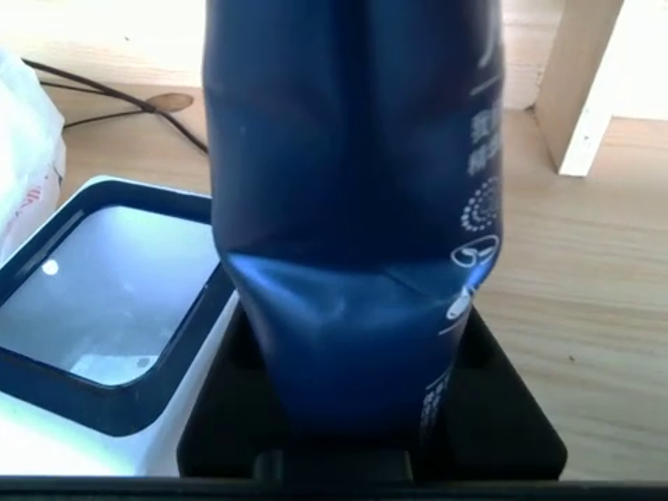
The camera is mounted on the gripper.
Say how far the scanner @ x=98, y=327 is from the pouch @ x=355, y=209. [centimetres] No need to be exact. Answer in JSON.
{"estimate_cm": 12}
From this vantage point, how far off is pixel x=92, y=24 (centimetres)? No need to be exact. Answer in JSON.
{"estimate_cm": 44}
Depth estimate for the scanner @ x=98, y=327, please. [centimetres] No need to be exact. Answer in JSON.
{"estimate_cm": 14}
Which is further into the scene, the pouch @ x=355, y=209 or pixel x=139, y=341? Answer in JSON.
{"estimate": "pixel x=139, y=341"}
Report the point-to-point distance between pixel x=656, y=85 and pixel x=432, y=348. [centimetres] No need to be exact. Answer in JSON.
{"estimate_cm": 41}
Could you work out the distance between pixel x=139, y=341 and pixel x=178, y=106 (centimetres)? No need to be exact. Answer in JSON.
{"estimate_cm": 34}
Tell me: pixel x=100, y=416 or pixel x=656, y=85, which is nearer the camera? Answer in JSON.
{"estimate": "pixel x=100, y=416"}
is pixel x=162, y=198 further away than 10 centimetres from cam
Answer in JSON.
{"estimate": true}
